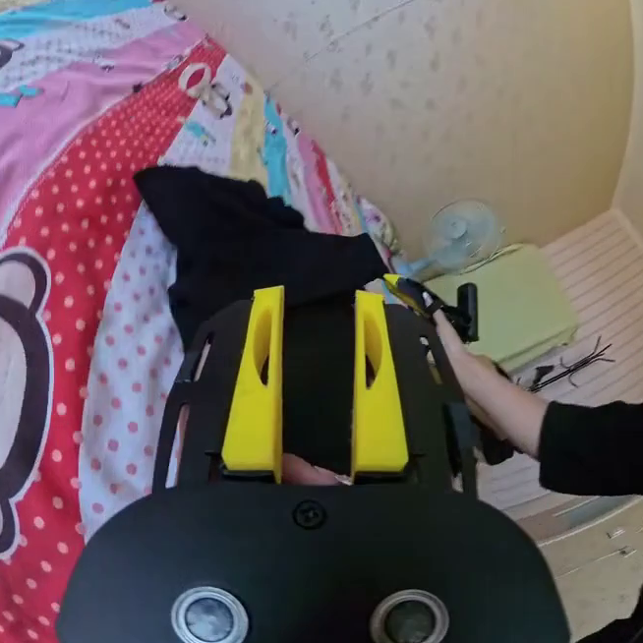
Looking at the point at [153, 137] and the point at [552, 230], the one further back is the point at [552, 230].
The point at [124, 491] appears at a camera distance of 0.16 m.
The point at [552, 231] lies at roughly 2.11 m from the camera.
The range from the camera to the point at [160, 155] is 0.32 m.
